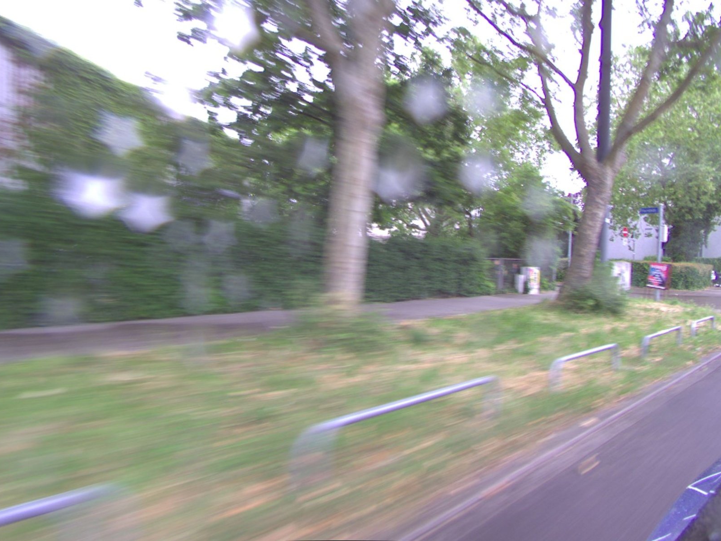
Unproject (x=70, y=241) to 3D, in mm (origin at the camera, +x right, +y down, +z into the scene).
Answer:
(-4906, -475, 7360)

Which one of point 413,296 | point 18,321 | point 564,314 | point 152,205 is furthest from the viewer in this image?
point 413,296

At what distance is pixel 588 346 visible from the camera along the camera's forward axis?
24.5 ft

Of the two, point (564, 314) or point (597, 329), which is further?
point (564, 314)

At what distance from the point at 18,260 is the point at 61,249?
63 cm

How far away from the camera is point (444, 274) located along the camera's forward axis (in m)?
14.4

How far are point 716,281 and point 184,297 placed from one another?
1349 inches

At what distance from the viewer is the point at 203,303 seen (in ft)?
29.4

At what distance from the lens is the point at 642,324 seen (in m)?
10.3

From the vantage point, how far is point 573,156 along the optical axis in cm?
1317

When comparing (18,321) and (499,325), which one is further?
(499,325)

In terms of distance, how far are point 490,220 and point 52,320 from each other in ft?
53.2

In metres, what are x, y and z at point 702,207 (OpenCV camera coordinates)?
(18.69, -3.32, 25.21)

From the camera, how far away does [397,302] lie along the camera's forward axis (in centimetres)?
1245

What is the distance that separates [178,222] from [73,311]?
235 centimetres

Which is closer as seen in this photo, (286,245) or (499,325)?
(499,325)

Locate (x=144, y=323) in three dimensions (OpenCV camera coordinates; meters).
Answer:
(-3.80, 0.89, 7.73)

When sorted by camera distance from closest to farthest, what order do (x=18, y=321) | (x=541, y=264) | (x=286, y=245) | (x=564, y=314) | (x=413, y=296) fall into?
(x=18, y=321)
(x=286, y=245)
(x=564, y=314)
(x=413, y=296)
(x=541, y=264)

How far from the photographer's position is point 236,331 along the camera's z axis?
21.9 feet

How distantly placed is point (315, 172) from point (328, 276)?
5130 millimetres

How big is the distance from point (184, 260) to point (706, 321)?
1260 cm

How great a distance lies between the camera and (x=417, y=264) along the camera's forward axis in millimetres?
13421

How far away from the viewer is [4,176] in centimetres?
663
